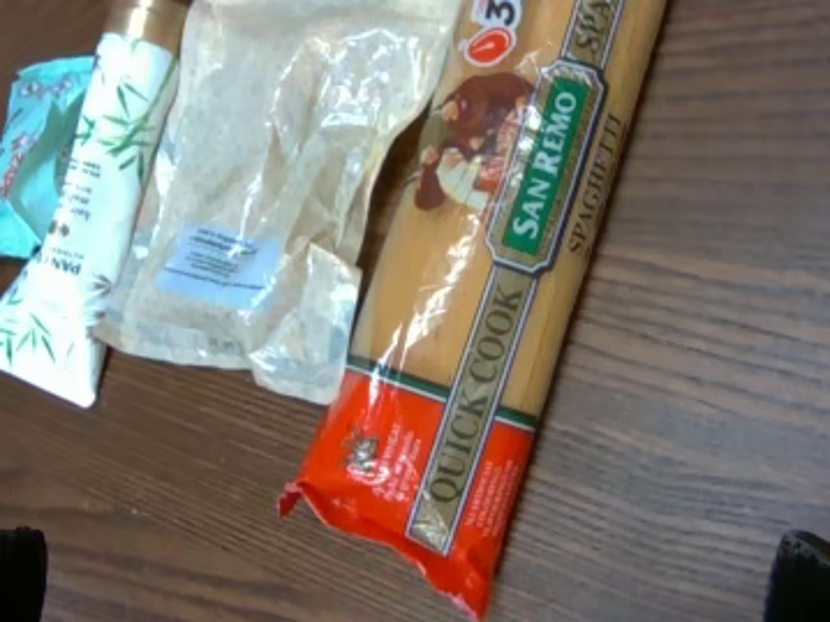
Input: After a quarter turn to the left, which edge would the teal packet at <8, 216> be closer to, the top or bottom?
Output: bottom
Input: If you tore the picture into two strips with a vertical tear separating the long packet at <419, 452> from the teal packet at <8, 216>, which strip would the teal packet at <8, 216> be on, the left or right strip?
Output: left
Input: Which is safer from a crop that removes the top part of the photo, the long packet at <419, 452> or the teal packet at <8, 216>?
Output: the long packet
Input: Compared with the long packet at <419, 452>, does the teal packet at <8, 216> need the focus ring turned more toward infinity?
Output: yes
